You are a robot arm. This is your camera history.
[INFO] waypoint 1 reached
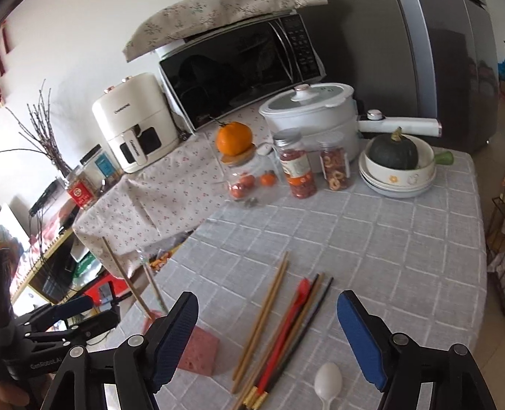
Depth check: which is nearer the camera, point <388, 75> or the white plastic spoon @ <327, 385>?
white plastic spoon @ <327, 385>
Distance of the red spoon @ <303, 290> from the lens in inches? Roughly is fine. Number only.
13
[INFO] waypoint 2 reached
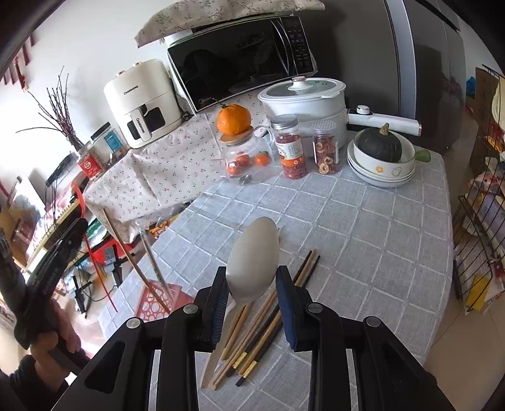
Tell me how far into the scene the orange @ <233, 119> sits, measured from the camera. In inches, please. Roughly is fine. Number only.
15
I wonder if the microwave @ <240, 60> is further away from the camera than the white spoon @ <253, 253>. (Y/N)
Y
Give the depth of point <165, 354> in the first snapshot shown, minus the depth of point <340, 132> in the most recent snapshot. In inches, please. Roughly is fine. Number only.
-14
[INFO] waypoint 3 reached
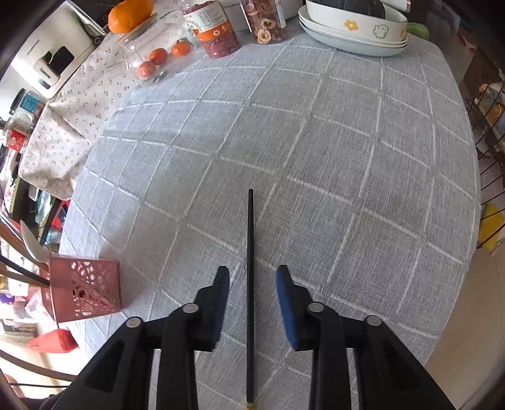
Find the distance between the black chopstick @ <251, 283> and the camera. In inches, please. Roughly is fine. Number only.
6
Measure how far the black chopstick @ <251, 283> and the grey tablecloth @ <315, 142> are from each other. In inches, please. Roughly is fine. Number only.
5
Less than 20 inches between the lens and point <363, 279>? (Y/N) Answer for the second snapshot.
Y
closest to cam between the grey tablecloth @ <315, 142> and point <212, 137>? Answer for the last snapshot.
grey tablecloth @ <315, 142>
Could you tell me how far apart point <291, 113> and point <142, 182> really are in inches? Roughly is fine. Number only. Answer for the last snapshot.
7
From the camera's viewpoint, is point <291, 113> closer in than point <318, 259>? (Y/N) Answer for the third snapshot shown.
N
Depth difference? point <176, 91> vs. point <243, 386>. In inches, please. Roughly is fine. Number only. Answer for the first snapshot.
12
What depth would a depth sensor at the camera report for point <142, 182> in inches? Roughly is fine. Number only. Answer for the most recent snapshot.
8
